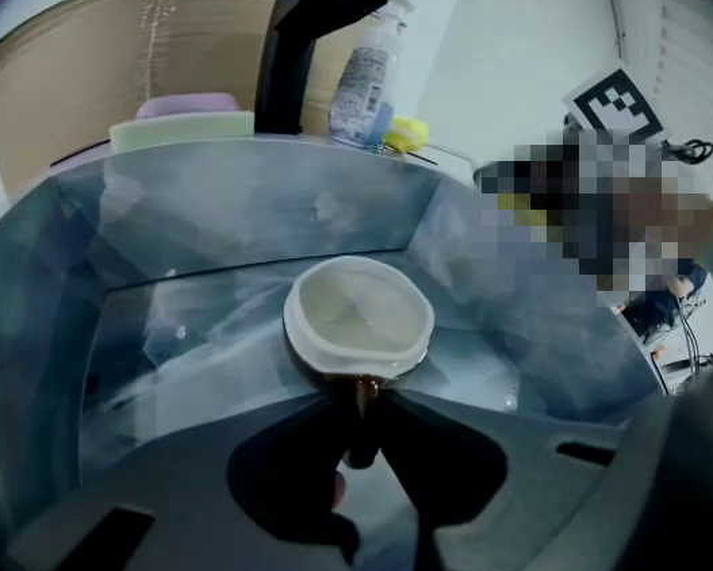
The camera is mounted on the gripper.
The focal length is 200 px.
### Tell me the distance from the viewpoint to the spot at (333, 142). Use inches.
I'd estimate 7.1 in.

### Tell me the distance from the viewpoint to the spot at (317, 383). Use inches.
I'd estimate 5.9 in.

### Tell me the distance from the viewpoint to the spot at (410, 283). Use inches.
I'd estimate 5.6 in.

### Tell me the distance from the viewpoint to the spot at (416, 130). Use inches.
I'd estimate 9.4 in.

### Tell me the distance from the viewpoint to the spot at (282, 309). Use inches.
I'd estimate 7.5 in.

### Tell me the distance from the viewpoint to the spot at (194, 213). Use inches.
I'd estimate 5.9 in.

